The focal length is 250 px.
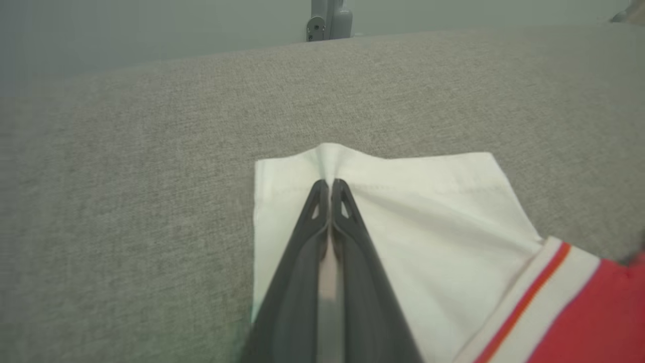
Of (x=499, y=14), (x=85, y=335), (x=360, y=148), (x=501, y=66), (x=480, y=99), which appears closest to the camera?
(x=85, y=335)

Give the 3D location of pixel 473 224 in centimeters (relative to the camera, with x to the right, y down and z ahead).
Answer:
(6.7, 2.2, 10.7)

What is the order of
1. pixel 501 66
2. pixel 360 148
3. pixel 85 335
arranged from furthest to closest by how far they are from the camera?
1. pixel 501 66
2. pixel 360 148
3. pixel 85 335

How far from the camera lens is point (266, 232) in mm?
102

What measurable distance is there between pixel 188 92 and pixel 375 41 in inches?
5.91

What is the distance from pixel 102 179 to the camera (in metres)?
0.110

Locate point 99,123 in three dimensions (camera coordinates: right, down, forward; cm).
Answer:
(-11.9, -2.7, 12.9)

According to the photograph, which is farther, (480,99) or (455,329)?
(480,99)

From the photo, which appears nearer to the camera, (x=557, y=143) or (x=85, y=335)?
(x=85, y=335)

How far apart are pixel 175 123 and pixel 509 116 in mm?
203

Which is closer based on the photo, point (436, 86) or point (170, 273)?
point (170, 273)

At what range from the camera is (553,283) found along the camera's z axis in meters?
0.096

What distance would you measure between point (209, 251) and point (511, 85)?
22.4 centimetres

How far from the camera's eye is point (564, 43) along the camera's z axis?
0.237 meters

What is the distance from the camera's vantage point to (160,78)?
15.4 centimetres

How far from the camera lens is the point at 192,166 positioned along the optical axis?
117 millimetres

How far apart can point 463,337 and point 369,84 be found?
14.3 centimetres

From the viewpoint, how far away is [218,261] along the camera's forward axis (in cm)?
9.5

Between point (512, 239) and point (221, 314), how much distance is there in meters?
0.123

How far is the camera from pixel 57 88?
0.145m

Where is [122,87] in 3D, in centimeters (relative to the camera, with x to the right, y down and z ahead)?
(-12.2, -5.3, 14.7)

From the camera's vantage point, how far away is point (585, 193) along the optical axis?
0.420ft

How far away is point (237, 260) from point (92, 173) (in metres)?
0.082
